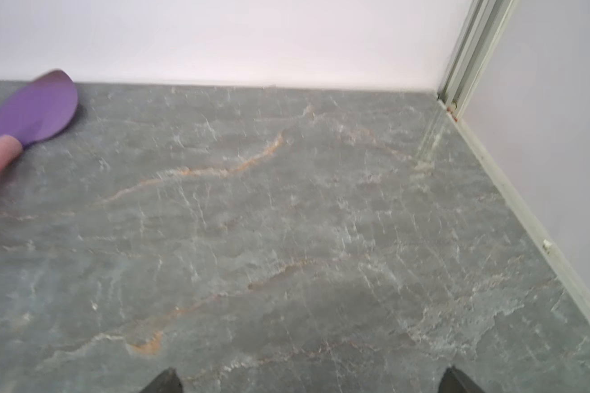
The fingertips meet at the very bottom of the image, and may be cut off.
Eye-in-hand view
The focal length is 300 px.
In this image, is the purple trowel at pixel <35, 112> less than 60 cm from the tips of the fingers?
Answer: Yes
